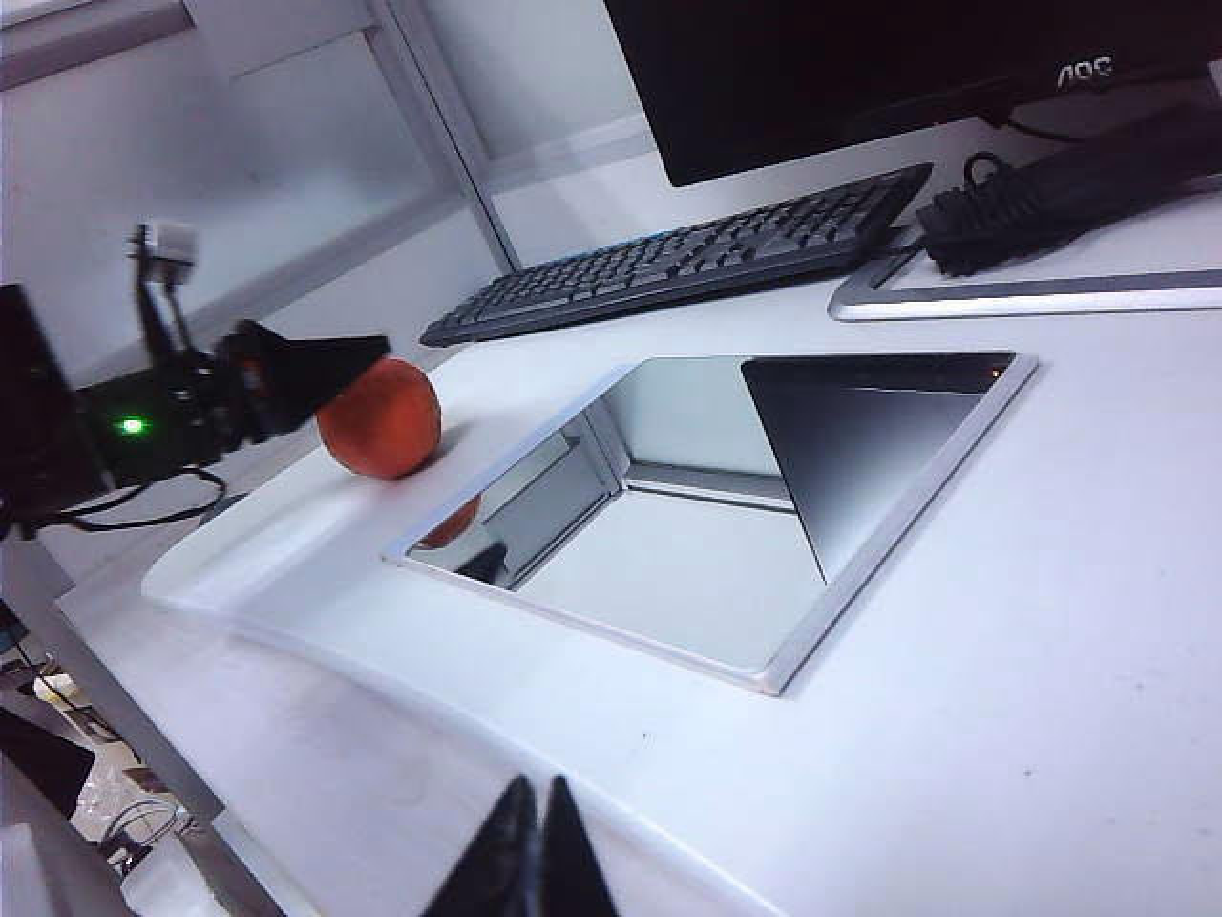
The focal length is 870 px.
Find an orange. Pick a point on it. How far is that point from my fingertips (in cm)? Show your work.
Where the fingertips would meet: at (540, 794), depth ≈ 9.6 cm
Orange: at (377, 419), depth ≈ 52.6 cm
Forward = object depth − fingertip depth = 52.6 − 9.6 = 43.0 cm
Right of the fingertips ≈ -13.9 cm
Down from the fingertips ≈ -5.9 cm
Straight-line distance = √(forward² + right² + down²) = √(43.0² + (-13.9)² + (-5.9)²) = 45.6 cm
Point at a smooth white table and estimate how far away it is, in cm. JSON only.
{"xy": [995, 633], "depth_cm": 25.0}
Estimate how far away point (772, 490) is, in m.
0.360
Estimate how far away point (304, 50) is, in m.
0.848
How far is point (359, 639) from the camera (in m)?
0.391
